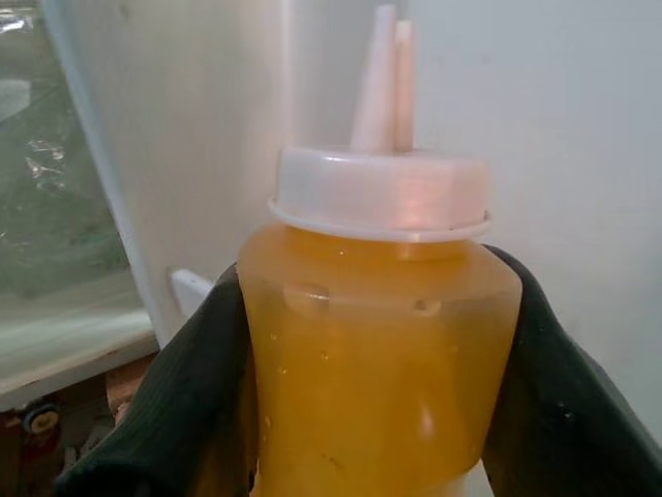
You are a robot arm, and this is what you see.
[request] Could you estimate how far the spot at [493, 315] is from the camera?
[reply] Close to 61 mm.
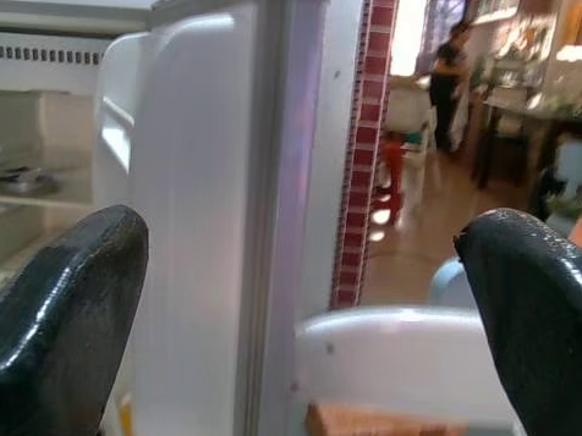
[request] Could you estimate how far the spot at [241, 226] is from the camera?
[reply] Close to 379 mm.
